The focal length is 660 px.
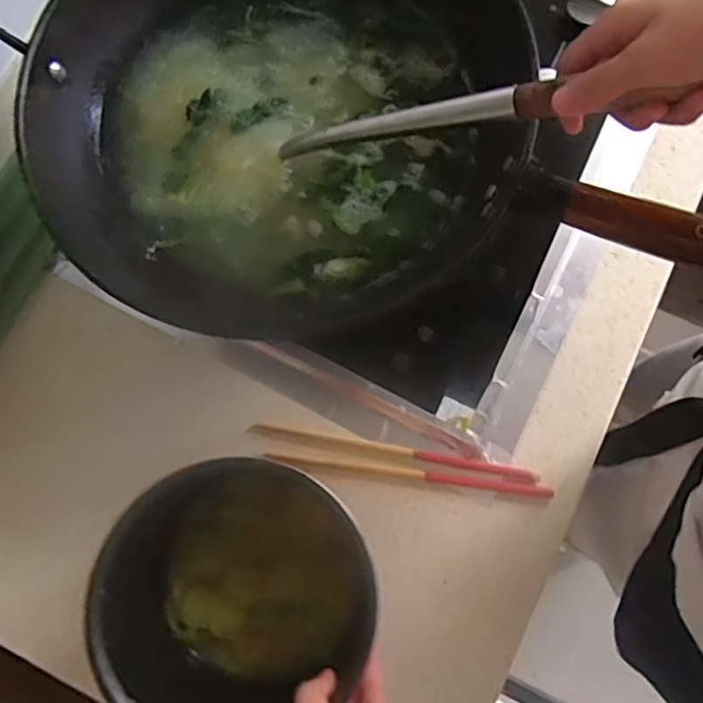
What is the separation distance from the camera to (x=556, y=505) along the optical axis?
0.542 m

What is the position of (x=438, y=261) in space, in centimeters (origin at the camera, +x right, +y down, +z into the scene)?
(6.3, -6.6, 47.3)

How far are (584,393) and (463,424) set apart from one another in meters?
0.107

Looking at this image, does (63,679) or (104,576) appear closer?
(104,576)

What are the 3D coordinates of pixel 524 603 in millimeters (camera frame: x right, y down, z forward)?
(143, 206, 553)

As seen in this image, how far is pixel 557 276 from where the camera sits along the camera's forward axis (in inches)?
22.44

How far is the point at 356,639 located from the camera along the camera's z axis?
500mm

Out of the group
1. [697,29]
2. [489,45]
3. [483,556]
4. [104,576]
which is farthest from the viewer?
[483,556]

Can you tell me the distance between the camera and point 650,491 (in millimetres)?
530

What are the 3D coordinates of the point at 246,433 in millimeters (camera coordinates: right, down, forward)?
(-89, 69, 579)

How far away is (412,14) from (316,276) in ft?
0.763

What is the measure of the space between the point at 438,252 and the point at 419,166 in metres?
0.072

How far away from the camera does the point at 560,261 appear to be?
569mm

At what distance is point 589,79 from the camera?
1.068 ft

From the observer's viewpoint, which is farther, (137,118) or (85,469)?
(85,469)

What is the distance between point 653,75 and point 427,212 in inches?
7.95

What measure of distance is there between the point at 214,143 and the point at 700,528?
0.430 meters

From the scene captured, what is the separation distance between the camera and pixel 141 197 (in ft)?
1.642

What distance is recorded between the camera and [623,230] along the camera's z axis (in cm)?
38.6

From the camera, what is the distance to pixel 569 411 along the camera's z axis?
55.3 cm

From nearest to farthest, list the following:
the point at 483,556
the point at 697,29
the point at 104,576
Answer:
the point at 697,29 < the point at 104,576 < the point at 483,556

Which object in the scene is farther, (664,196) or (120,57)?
(664,196)

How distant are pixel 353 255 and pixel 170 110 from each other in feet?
0.607
